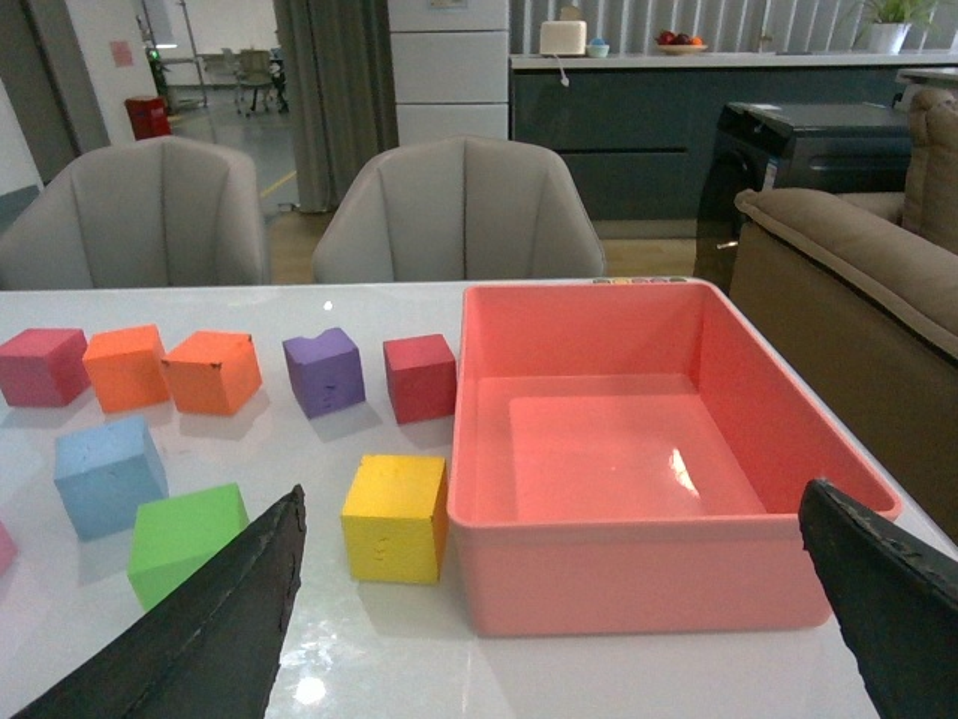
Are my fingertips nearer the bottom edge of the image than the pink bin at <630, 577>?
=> No.
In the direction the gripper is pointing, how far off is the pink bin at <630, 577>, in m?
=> 0.155 meters from the fingertips.
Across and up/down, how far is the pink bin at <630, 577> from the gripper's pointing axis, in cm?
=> It's 7.7 centimeters to the right and 20.1 centimeters down.
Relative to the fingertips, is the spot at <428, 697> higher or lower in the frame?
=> In the frame, the spot at <428, 697> appears lower than the fingertips.
